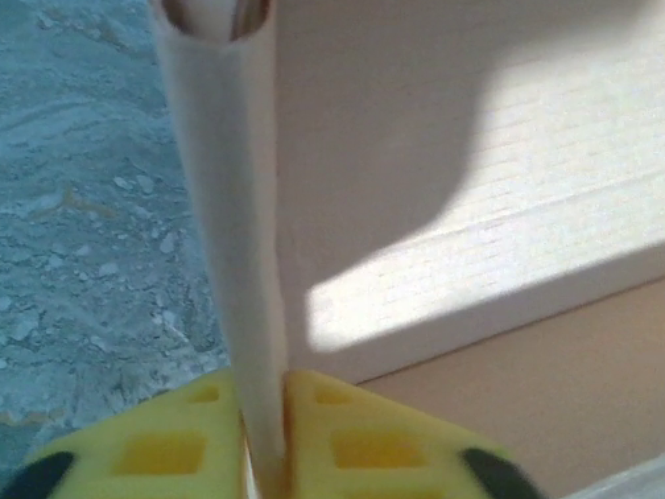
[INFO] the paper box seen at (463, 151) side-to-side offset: right by 1.6 inches
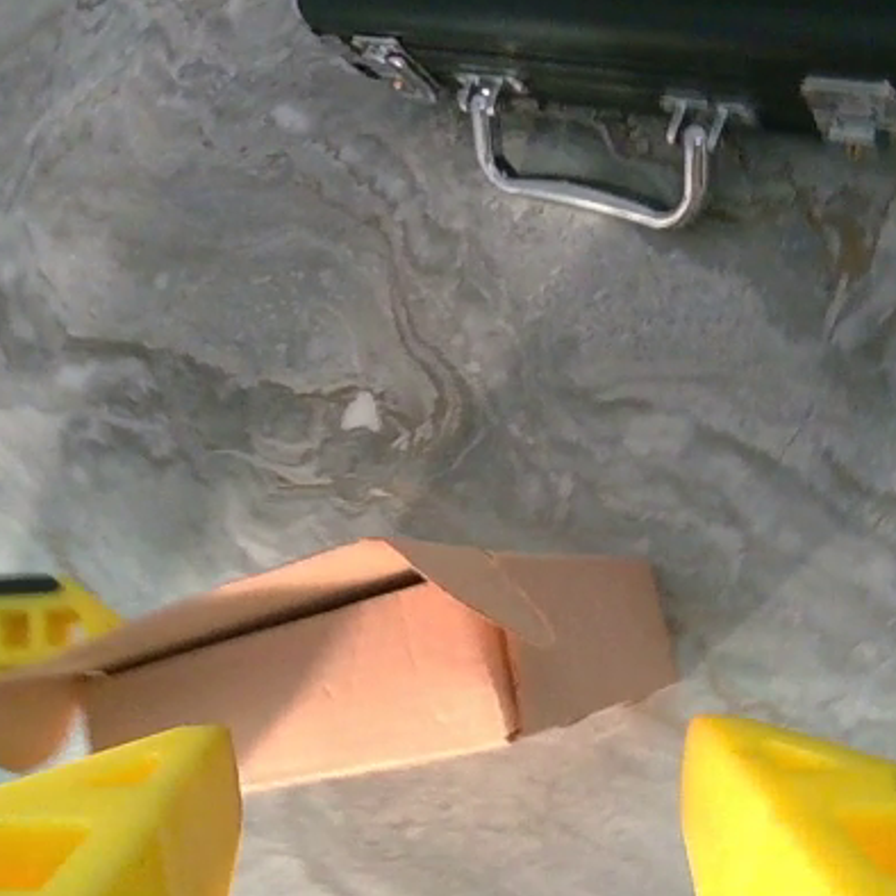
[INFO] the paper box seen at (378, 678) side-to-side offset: left by 0.7 inches
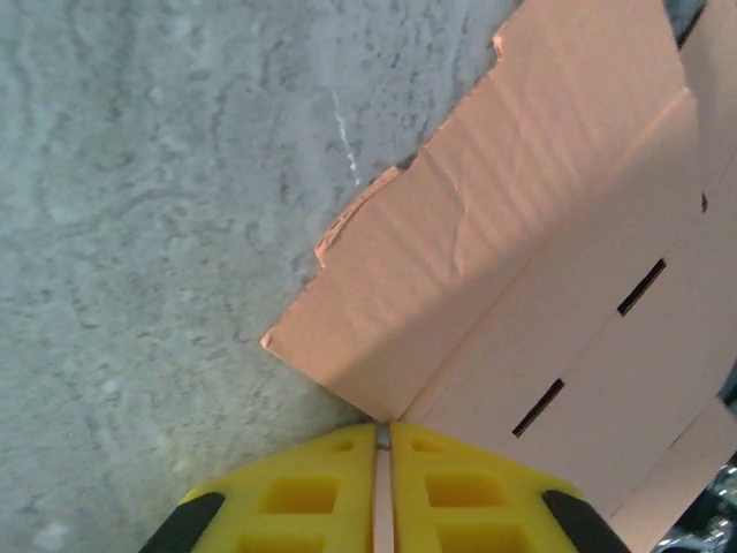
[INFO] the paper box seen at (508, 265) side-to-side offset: right by 1.1 inches
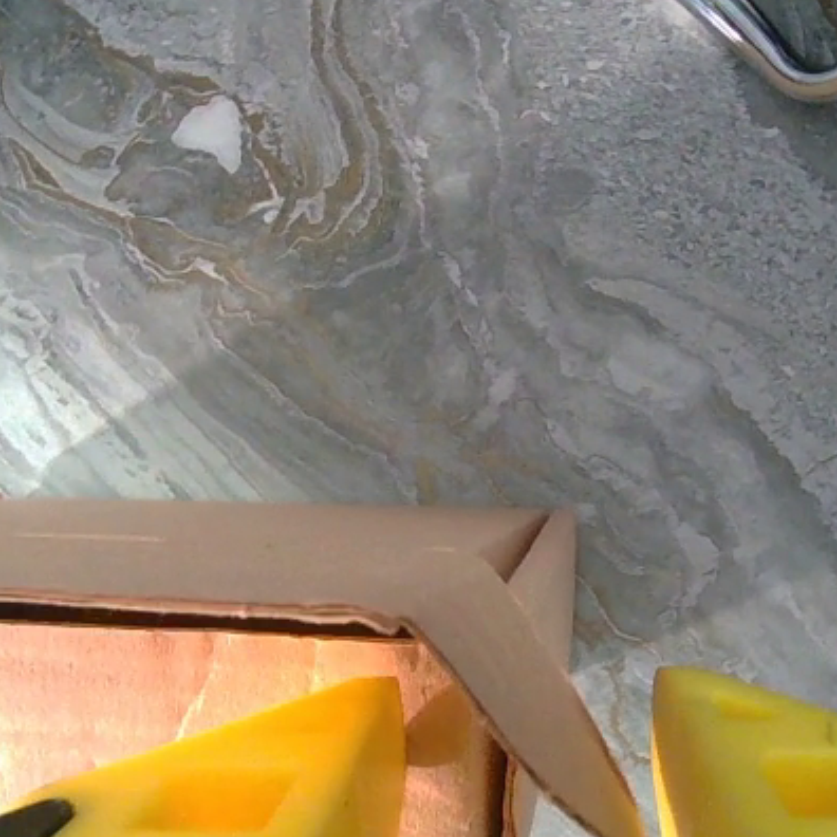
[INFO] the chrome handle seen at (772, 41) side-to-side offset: right by 2.3 inches
